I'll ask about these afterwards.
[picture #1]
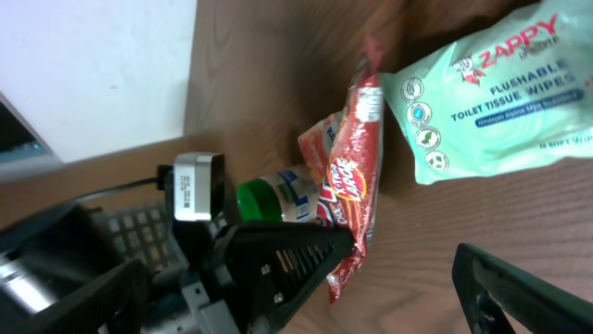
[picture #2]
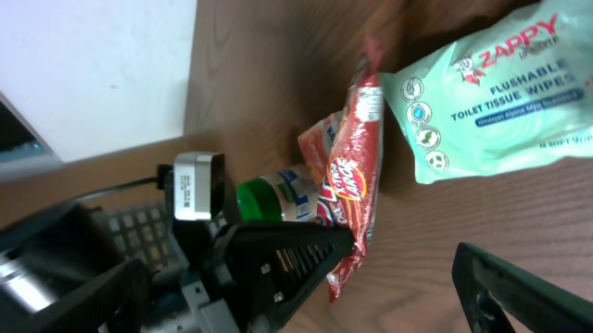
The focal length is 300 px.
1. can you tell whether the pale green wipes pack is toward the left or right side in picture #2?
right
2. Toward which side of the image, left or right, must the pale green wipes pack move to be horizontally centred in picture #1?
left
